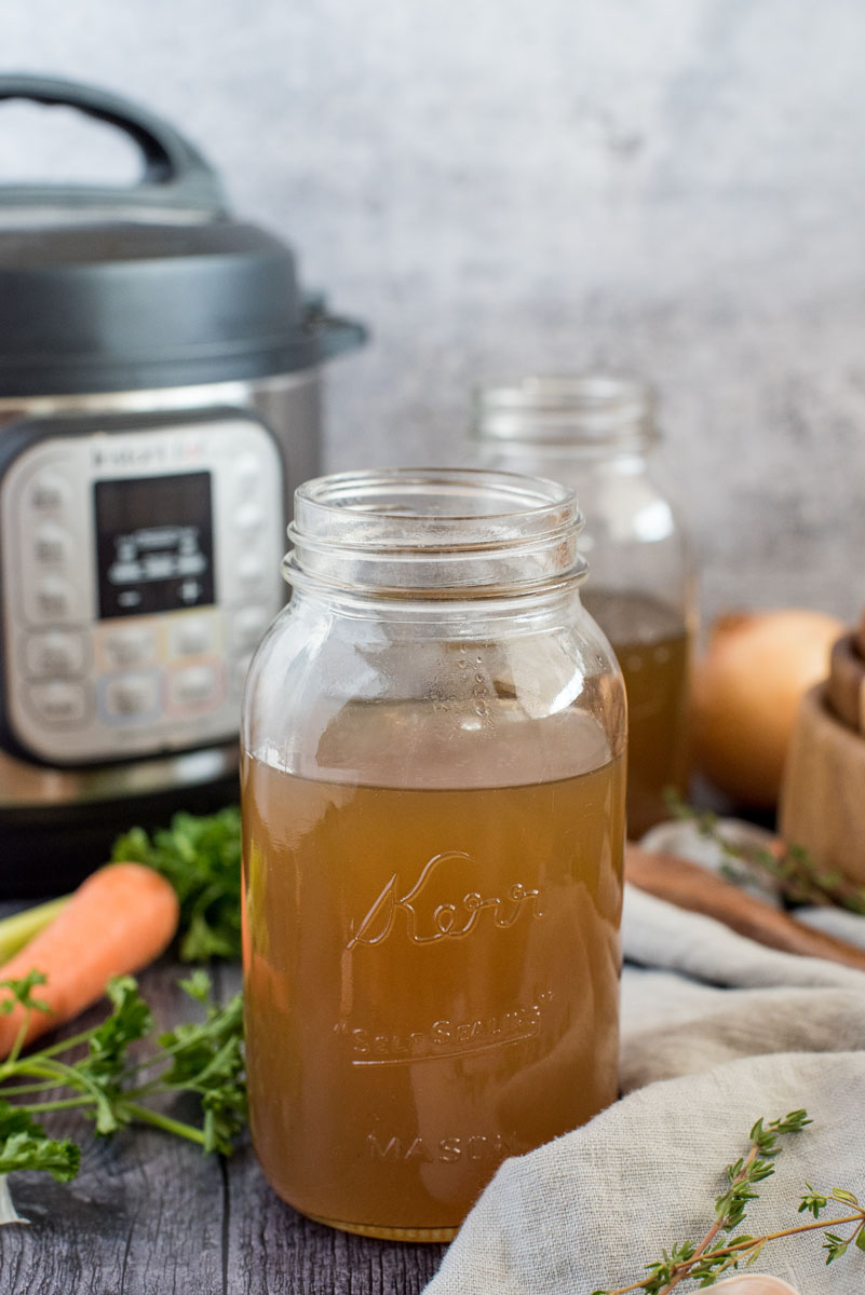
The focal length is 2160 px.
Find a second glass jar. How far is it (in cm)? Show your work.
Pixel: (617, 551)
Opposite edges: (563, 377), (683, 792)
Size in the image = sqrt((683 - 563)**2 + (792 - 377)**2) = 432 px
Real size ~ 15.6 cm
Distance = focal length * real size / size in the image = 2160 * 15.6 / 432 = 78.0 cm
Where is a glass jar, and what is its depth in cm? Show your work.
Pixel: (429, 848)
Opposite edges: (408, 1237), (449, 471)
Size in the image = sqrt((449 - 408)**2 + (1237 - 471)**2) = 767 px
Real size ~ 18.7 cm
Distance = focal length * real size / size in the image = 2160 * 18.7 / 767 = 52.7 cm
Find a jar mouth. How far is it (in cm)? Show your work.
Pixel: (435, 532)
Opposite edges: (287, 532), (578, 532)
Size in the image = 578 - 287 = 291 px
Real size ~ 7.0 cm
Distance = focal length * real size / size in the image = 2160 * 7.0 / 291 = 52.0 cm
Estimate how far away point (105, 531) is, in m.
0.696
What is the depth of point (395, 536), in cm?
52.5
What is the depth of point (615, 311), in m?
0.912
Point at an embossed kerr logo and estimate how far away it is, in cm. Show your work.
Pixel: (441, 904)
Opposite edges: (363, 917), (539, 891)
Size in the image = sqrt((539 - 363)**2 + (917 - 891)**2) = 178 px
Real size ~ 4.3 cm
Distance = focal length * real size / size in the image = 2160 * 4.3 / 178 = 52.2 cm
